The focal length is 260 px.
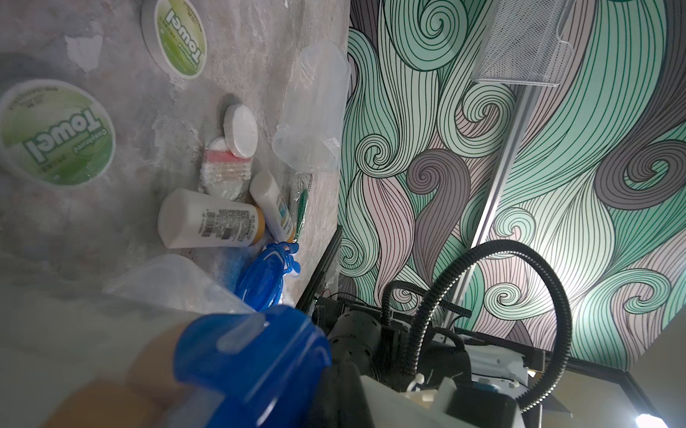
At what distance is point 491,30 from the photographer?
1.859 feet

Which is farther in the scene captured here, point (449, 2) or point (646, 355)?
point (646, 355)

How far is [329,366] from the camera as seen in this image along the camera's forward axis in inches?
3.39

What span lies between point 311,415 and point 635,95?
87.2 centimetres

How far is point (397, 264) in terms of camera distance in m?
0.89

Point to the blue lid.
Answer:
(248, 361)

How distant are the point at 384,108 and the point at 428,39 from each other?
0.17 metres

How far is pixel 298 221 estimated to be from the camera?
1.355 feet

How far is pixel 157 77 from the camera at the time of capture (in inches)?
6.46

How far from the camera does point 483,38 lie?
23.52 inches

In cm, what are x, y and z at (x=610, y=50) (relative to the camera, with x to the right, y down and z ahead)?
(54.7, -31.4, 57.6)

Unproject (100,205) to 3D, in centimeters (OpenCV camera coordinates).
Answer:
(-13.6, -0.5, 14.4)

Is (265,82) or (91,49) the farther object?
(265,82)

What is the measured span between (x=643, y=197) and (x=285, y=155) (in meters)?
0.86

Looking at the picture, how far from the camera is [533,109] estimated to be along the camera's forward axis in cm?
64.0

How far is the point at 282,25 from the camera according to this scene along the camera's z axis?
29.6cm

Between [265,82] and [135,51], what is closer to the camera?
[135,51]

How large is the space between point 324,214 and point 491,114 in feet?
1.53
